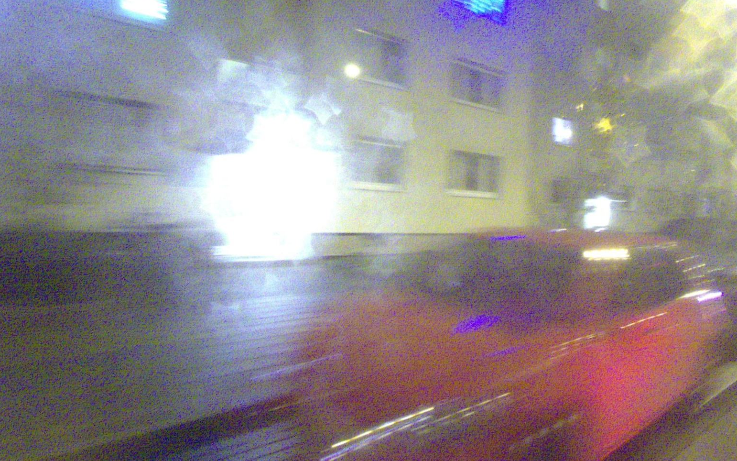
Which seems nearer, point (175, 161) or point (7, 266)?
point (7, 266)

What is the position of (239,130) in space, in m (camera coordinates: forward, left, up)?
(10.99, 2.95, 2.22)

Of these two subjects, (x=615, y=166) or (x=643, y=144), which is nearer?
(x=615, y=166)

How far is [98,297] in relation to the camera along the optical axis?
6.49 m

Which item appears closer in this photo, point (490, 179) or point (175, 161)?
point (175, 161)

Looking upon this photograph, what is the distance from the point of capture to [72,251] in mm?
6423

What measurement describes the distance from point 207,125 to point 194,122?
262 millimetres

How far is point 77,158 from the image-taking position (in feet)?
25.1

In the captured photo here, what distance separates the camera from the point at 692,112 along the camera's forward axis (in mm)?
30374

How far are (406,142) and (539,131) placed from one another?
33.2 feet

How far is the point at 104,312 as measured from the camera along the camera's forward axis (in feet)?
20.2

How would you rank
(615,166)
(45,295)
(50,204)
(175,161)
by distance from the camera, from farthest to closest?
1. (615,166)
2. (175,161)
3. (50,204)
4. (45,295)

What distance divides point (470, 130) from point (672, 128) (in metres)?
20.7

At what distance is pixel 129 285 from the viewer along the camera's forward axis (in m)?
7.77

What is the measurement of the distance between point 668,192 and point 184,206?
2913 cm

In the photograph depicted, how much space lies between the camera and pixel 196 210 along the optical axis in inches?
405

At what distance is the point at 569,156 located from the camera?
22.4 m

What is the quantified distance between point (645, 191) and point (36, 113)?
94.3 feet

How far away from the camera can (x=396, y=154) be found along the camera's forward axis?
13957mm

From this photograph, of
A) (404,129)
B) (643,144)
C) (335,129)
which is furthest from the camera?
(643,144)

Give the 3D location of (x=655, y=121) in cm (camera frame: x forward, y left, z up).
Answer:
(2718, -1678, 613)

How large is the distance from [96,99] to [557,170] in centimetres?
1932

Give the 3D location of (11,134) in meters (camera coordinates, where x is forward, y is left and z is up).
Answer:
(7.21, 5.30, 1.38)
